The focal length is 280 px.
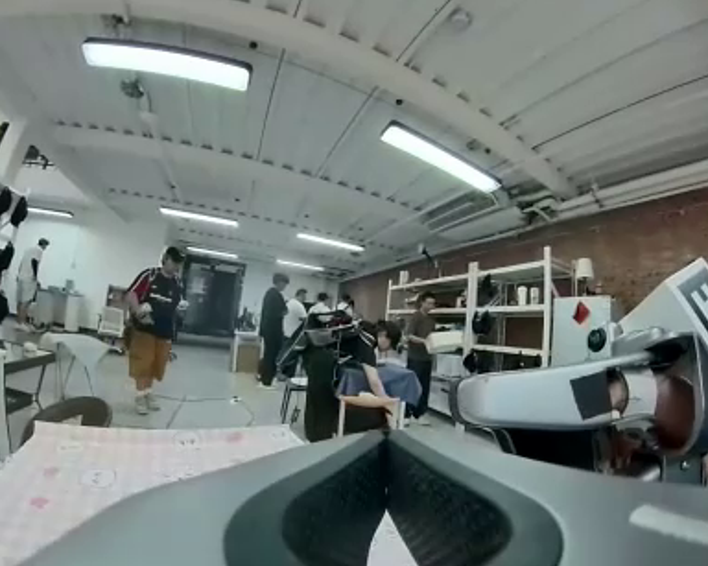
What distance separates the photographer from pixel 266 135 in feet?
8.31

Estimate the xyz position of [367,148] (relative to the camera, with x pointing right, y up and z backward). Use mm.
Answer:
(120, 1321, -2599)

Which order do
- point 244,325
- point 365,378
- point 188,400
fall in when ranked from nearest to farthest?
point 365,378 < point 188,400 < point 244,325

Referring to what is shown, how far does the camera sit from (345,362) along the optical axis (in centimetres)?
202.4

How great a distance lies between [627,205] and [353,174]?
2.92 metres

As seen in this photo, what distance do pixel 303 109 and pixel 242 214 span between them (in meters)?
2.86

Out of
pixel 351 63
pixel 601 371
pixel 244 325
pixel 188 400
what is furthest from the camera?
pixel 244 325

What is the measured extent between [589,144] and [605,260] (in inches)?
44.39

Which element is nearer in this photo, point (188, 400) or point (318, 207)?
point (188, 400)

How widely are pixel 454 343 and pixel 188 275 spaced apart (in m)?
4.99

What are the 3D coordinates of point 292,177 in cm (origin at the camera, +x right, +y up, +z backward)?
(-74.5, 125.5, -323.1)

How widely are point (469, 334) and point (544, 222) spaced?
156.7cm

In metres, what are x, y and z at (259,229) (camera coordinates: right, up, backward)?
(-1.691, 0.955, -4.860)

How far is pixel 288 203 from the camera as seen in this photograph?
4.09 metres

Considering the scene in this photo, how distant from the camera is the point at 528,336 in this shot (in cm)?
279.1

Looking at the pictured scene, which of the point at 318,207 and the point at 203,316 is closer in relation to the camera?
the point at 318,207

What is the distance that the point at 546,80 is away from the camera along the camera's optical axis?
1.39 metres

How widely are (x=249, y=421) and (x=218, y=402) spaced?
64.7 centimetres

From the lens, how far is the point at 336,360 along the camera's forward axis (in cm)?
202.3

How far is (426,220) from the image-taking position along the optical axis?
3712 mm

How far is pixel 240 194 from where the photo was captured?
3898 mm

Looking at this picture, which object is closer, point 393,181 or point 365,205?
point 393,181

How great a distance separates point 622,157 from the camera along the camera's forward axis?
5.910 ft
